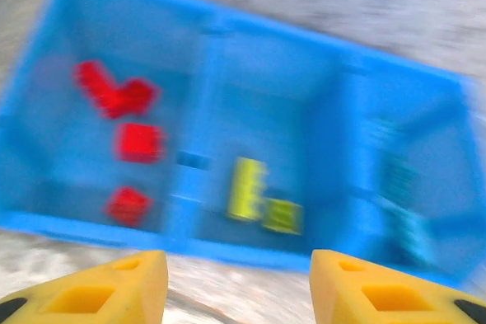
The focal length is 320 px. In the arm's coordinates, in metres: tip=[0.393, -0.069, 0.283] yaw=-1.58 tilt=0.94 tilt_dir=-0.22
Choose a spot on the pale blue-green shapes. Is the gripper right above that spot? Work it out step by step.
Pale blue-green shapes: at (399, 195)
Going straight down, the gripper lands at: (167, 295)
Error right in the picture ≈ 0.277 m
Error up in the picture ≈ 0.117 m
Picture right, in the arm's axes = (cos(yaw), sin(yaw)) = (cos(-1.58), sin(-1.58)) = (-0.009, -1.000)
Picture up, in the arm's axes = (-sin(yaw), cos(yaw)) = (1.000, -0.009)
Move = error right · picture right + error up · picture up = 0.277 · (-0.009, -1.000) + 0.117 · (1.000, -0.009) = (0.115, -0.278) m
New position = tip + move = (0.393, -0.069) + (0.115, -0.278) = (0.508, -0.347) m
Distance to move = √(0.115² + (-0.278)²) = 0.301 m
Lined up (within 0.02 m)? 0.301 ≥ 0.02, so no
